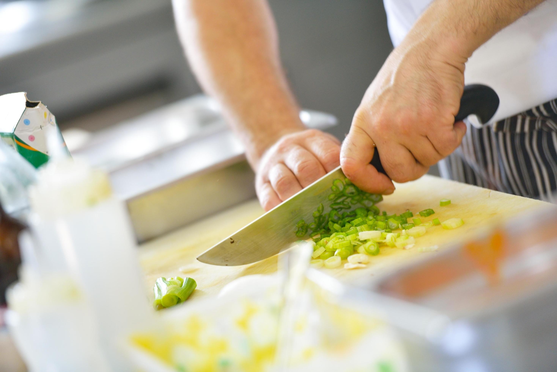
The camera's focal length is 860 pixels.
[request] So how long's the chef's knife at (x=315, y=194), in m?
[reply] 0.290m.
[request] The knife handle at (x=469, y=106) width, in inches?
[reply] 1.1in.
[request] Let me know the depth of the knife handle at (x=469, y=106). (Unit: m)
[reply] 0.763m.
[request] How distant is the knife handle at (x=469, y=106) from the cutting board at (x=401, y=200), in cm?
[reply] 11.2cm.
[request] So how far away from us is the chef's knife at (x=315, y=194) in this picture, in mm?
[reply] 752mm.
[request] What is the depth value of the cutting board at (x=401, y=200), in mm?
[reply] 814mm.
